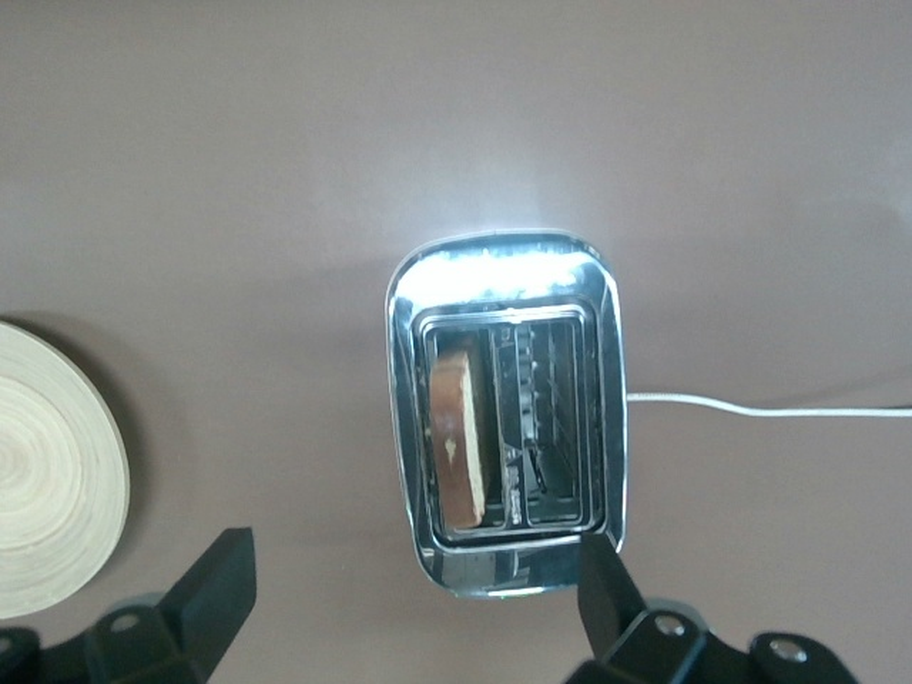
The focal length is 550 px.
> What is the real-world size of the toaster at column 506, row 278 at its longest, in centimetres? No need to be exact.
Probably 25 centimetres.
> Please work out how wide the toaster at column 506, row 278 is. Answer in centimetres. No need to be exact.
16 centimetres
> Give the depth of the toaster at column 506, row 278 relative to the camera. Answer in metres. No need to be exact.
The depth is 0.35 metres.
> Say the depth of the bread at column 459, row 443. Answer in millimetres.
The camera is 319 millimetres from the bread at column 459, row 443.
